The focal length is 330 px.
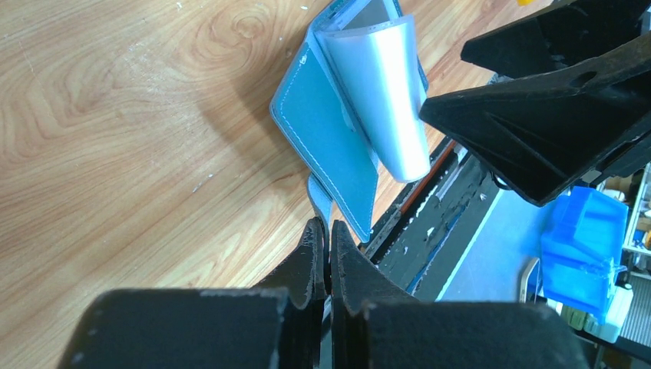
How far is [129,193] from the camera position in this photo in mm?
140

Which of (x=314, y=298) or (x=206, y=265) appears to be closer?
(x=314, y=298)

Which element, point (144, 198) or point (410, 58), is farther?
point (410, 58)

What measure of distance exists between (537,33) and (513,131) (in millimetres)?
82

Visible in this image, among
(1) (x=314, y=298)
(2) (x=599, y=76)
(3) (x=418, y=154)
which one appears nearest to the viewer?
(1) (x=314, y=298)

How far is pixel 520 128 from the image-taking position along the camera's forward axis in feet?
0.513

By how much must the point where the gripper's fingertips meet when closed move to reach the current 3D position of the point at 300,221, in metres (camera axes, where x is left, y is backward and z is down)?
(0.018, -0.061, 0.004)

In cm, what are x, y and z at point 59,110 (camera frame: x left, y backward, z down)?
(9.9, -12.0, -2.8)

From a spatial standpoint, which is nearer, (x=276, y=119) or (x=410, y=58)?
(x=276, y=119)

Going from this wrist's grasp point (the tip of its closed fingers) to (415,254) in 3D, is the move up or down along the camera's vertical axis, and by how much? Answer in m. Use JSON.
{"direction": "down", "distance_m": 0.047}

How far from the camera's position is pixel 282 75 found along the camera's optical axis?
0.182 m

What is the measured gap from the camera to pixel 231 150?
170 millimetres

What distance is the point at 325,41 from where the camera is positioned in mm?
172

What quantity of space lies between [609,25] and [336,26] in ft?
0.480

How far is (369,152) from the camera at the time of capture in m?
0.217

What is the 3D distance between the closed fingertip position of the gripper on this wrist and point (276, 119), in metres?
0.052

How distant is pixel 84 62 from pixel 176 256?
0.089 metres

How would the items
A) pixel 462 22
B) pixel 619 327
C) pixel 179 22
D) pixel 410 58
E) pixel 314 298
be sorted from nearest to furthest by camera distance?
1. pixel 314 298
2. pixel 179 22
3. pixel 410 58
4. pixel 462 22
5. pixel 619 327

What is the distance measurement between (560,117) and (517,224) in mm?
449

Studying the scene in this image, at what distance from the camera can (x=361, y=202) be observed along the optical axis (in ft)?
0.637

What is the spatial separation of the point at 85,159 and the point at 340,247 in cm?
10.5

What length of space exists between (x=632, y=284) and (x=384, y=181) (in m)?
4.667

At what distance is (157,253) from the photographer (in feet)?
0.500

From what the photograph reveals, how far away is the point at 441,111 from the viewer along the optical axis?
0.577 ft

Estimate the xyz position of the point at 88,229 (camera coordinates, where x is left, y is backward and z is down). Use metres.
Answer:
(0.098, -0.132, 0.017)

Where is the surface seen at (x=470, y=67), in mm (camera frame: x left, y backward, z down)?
(-141, -334, -122)

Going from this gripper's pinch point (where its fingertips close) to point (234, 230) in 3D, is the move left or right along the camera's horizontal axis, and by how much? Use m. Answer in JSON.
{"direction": "left", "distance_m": 0.051}
